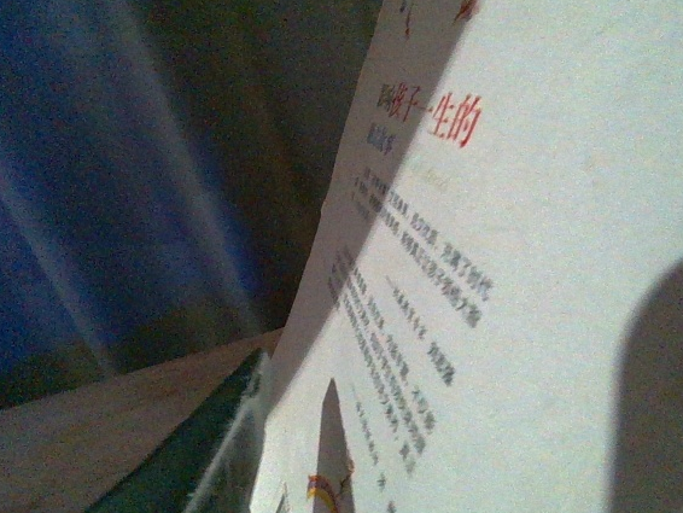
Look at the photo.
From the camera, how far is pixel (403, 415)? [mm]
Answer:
It's roughly 80 mm from the lens.
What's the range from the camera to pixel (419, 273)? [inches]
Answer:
Approximately 3.3 in.
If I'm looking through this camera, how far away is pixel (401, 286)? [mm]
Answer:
Close to 89 mm.
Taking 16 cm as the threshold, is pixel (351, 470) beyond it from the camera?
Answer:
no
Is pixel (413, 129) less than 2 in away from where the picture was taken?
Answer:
no
